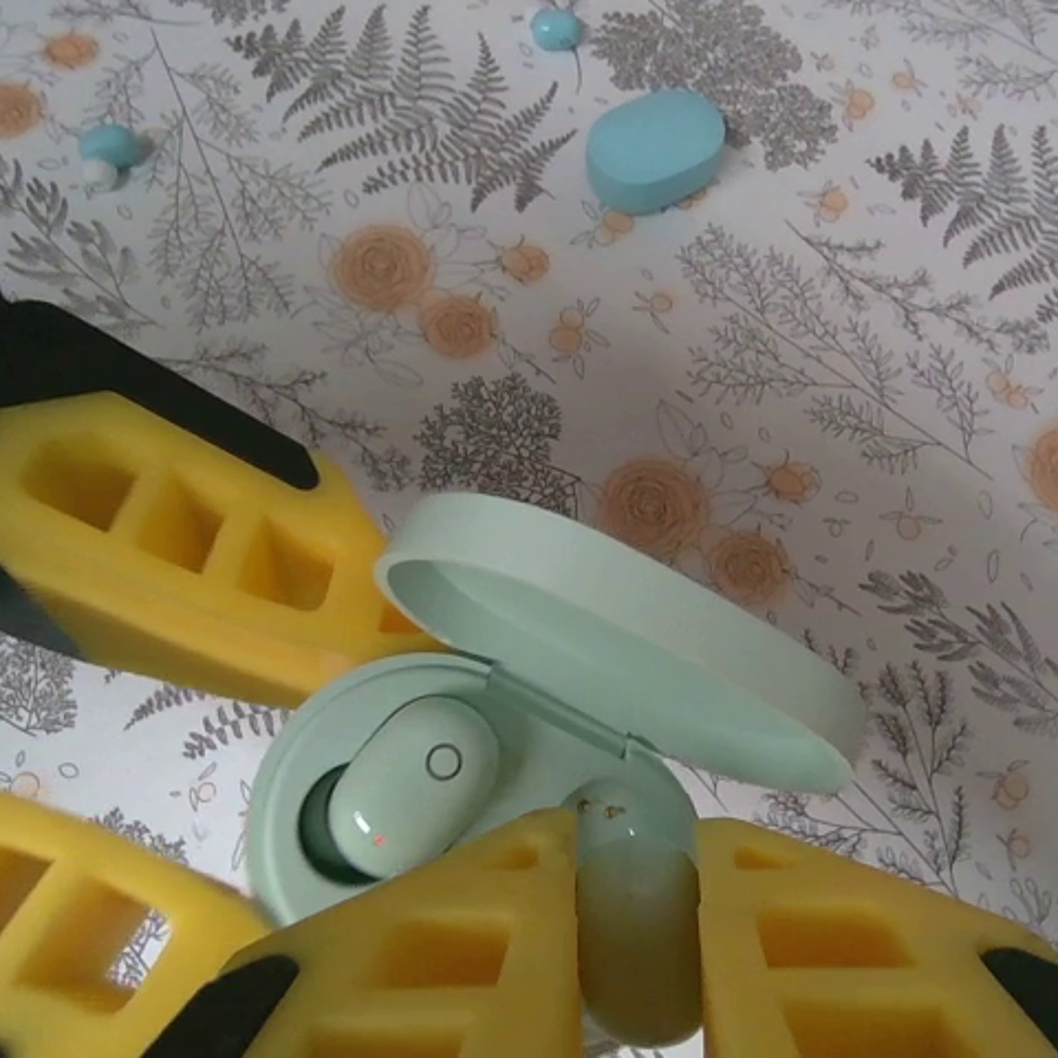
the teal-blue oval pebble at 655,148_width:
5.9 cm.
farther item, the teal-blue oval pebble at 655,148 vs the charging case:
The teal-blue oval pebble.
